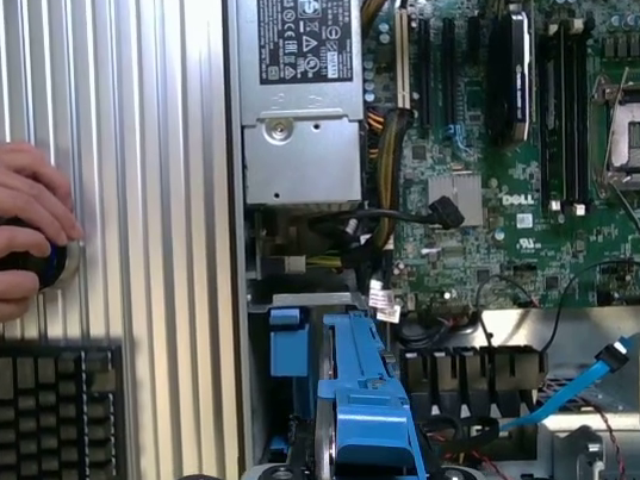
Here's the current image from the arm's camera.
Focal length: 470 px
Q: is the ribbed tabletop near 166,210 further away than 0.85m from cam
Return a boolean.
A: False
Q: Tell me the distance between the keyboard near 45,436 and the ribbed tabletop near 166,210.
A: 0.223m
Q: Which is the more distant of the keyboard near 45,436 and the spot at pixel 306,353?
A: The keyboard near 45,436
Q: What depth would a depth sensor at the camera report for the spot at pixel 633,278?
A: 0.393m
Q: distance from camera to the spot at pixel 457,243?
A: 0.401m
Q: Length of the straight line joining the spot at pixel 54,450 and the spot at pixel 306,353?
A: 0.284m
